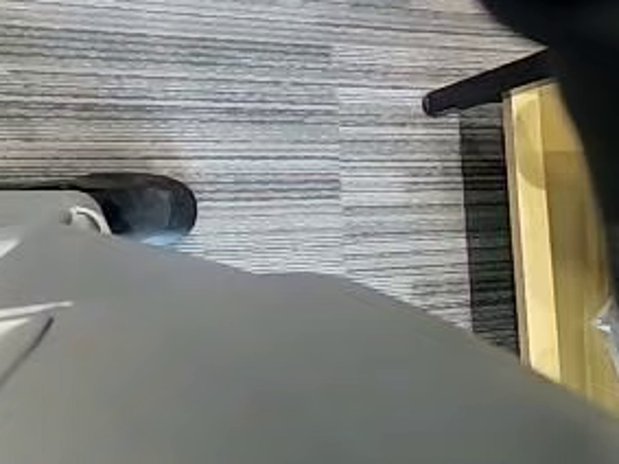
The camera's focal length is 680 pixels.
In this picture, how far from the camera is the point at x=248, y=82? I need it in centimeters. 62.2
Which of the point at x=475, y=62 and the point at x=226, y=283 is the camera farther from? point at x=475, y=62
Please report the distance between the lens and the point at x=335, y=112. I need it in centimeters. 66.0
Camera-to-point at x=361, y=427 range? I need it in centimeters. 11.4
